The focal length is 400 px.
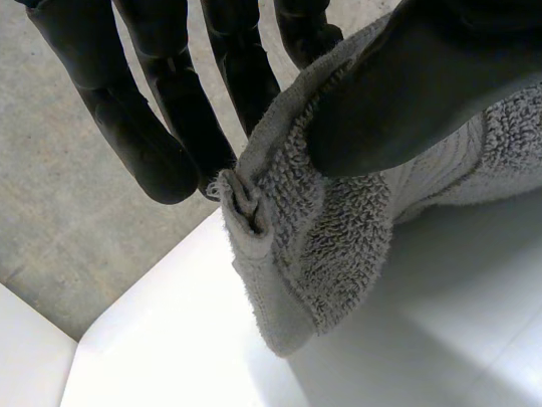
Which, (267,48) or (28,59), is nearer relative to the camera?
(28,59)

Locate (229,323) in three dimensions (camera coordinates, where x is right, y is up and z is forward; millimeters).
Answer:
(-35, -102, 337)

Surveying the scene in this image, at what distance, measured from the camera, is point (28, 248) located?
58.9cm

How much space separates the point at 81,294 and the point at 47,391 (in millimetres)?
165

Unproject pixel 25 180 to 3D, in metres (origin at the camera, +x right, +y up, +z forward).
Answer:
(-0.354, 0.033, 0.573)

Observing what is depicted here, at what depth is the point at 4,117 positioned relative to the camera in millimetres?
553

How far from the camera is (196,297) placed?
0.427 metres

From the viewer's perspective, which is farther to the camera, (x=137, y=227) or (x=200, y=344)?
(x=137, y=227)

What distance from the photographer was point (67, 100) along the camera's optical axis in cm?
57.5

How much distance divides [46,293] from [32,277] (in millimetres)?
32

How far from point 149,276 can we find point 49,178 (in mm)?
206

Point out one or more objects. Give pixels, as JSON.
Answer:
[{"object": "towel", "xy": [330, 231]}, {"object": "table", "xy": [441, 362]}]

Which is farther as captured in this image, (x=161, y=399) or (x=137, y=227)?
(x=137, y=227)

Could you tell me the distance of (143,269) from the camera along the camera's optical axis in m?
0.646

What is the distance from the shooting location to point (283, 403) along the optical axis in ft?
0.744

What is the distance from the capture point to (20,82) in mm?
553

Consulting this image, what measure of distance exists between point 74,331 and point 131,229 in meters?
0.184

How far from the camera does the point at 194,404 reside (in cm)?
28.3
